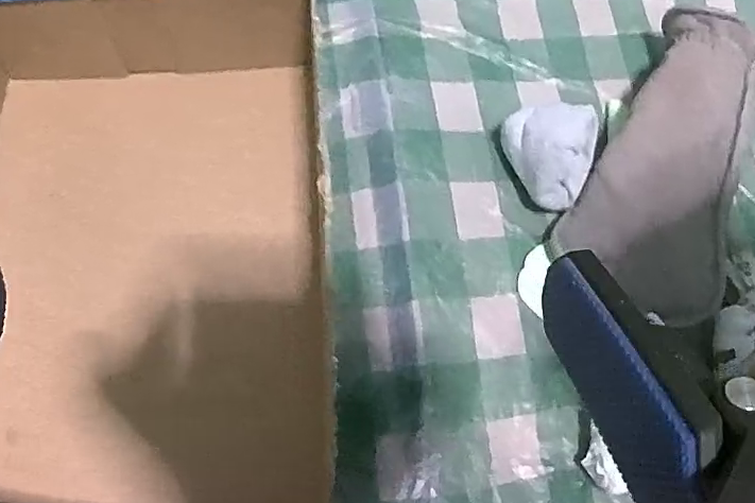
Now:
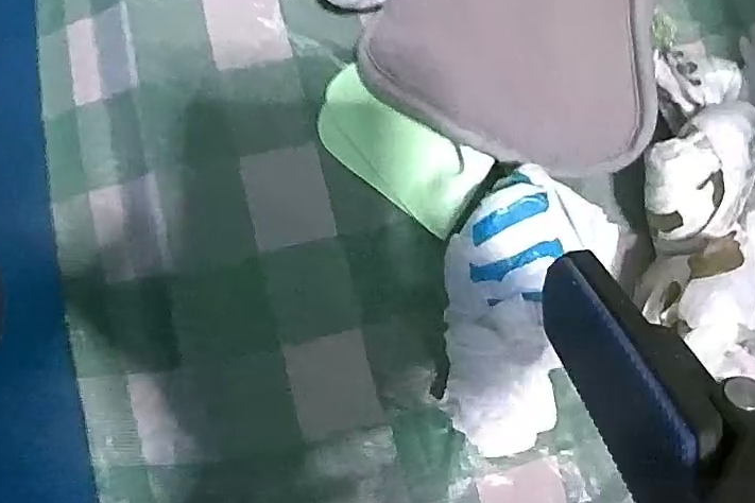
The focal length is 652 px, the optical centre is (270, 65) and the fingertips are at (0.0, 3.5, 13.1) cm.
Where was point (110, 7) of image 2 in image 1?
[389, 184]
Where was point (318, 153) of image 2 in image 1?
[517, 300]
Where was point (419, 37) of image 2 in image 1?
[592, 231]
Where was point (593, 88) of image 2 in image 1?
[689, 272]
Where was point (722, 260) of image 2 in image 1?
out of view
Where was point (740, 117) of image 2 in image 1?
out of view
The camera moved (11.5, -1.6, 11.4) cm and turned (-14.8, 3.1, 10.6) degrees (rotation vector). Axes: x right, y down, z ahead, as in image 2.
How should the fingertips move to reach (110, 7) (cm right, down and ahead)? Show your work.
Same point in image 1: (389, 184)
Lens distortion: small
Without the rotation = (389, 184) rotated by (14.8, -3.1, -10.6) degrees = (356, -5)
Shift in x = 356 - 110 = 246 px
Pixels from centre = 356 - 270 = 86 px
Depth = (focal length · move right - pixels from centre · move ahead) / shift = (652 · 11.5 - 86 · 11.4) / 246 = (7498 - 980.4) / 246 = 6517.6 / 246 = 26.5 cm
Right of the camera = (x - centre x) · depth / focal length = (110 - 270) · 26.5 / 652 = -6.5 cm
Down from the camera = (y - centre y) · depth / focal length = (7 - 65) · 26.5 / 652 = -2.4 cm
From the fingertips = (right, down, depth) - fingertips = (-6.5, -2.4, 26.5) - (0.0, 3.5, 13.1) = (-6.5, -5.9, 13.4) cm
Would closing now pinch that exact spot? no
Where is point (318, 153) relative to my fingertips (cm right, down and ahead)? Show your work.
Same point in image 1: (517, 300)
Lens distortion: too large to triangulate
Depth ≈ 23.9 cm
Right of the camera = (x - centre x) · depth / focal length = (318 - 270) · 23.9 / 652 = 1.8 cm
Down from the camera = (y - centre y) · depth / focal length = (153 - 65) · 23.9 / 652 = 3.2 cm
From the fingertips = (right, down, depth) - fingertips = (1.8, 3.2, 23.9) - (0.0, 3.5, 13.1) = (1.8, -0.3, 10.8) cm
Would closing now pinch that exact spot? no
